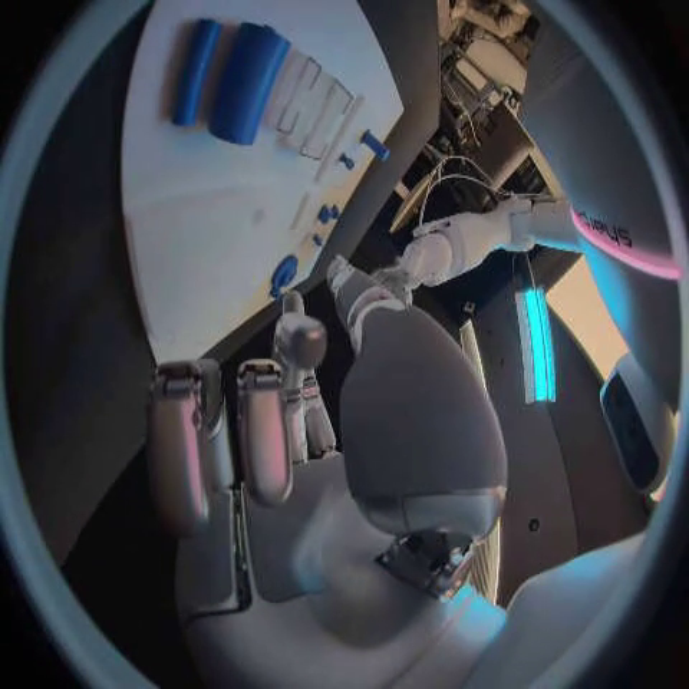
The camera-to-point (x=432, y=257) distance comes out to 35.0 cm.
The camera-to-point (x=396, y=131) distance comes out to 29.1 cm.
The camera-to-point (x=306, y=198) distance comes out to 24.2 cm.
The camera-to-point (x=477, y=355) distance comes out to 238.0 cm.
